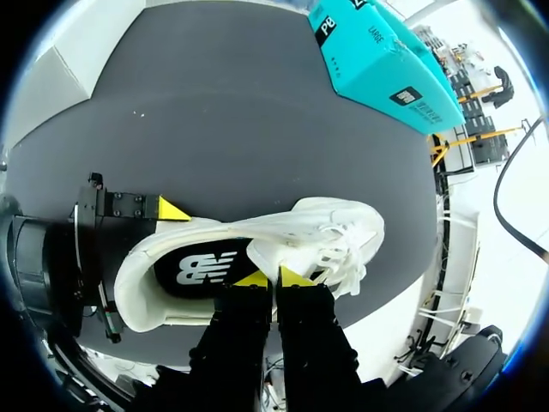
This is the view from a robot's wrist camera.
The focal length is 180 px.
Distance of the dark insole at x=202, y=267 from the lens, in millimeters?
The depth is 148 mm.
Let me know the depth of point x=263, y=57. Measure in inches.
It's about 8.7 in away.
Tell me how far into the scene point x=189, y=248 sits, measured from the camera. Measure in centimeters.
The camera is 14.2 cm from point x=189, y=248.
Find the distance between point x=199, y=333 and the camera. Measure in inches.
6.8 in, roughly.
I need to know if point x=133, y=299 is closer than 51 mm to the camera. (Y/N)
N
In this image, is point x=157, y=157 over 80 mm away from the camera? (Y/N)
Y
